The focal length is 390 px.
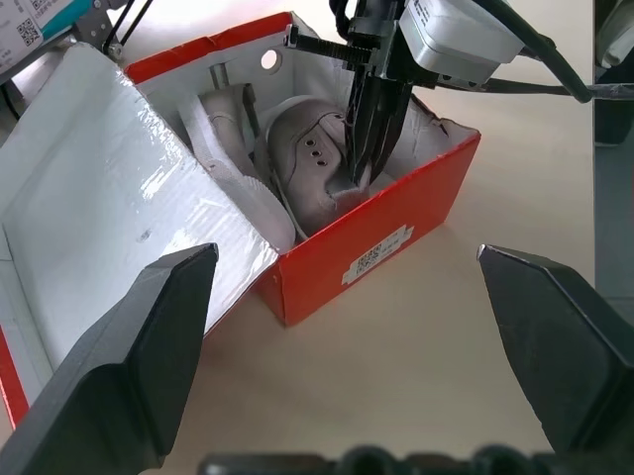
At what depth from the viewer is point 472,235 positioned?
28.5 centimetres

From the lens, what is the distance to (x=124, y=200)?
0.231m

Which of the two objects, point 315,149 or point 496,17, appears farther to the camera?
point 315,149

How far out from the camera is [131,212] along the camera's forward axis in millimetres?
227

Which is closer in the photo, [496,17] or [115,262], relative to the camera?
[496,17]

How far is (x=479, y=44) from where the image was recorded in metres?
0.150

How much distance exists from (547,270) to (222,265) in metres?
0.140

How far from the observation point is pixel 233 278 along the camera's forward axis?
0.180 metres

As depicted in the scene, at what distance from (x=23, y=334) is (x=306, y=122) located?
0.719 feet

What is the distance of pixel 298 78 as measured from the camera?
321mm

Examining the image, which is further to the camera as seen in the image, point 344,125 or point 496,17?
point 344,125

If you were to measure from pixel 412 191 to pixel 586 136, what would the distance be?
238mm

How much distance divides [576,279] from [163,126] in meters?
0.221

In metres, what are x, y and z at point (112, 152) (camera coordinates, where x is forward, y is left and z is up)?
(0.244, 0.128, 0.052)

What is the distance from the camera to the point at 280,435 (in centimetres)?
20.8

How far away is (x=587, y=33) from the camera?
1.446ft

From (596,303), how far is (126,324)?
8.2 cm

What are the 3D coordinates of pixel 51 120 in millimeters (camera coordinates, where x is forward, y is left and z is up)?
(267, 182, 80)

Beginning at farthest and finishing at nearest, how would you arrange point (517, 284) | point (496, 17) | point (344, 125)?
point (344, 125)
point (496, 17)
point (517, 284)

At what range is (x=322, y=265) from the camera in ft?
0.691

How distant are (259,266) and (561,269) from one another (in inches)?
4.83

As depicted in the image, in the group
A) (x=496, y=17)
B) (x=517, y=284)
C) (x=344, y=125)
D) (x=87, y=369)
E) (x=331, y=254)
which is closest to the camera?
(x=87, y=369)

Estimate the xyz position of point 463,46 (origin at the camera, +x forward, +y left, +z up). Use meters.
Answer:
(0.149, -0.056, 0.073)
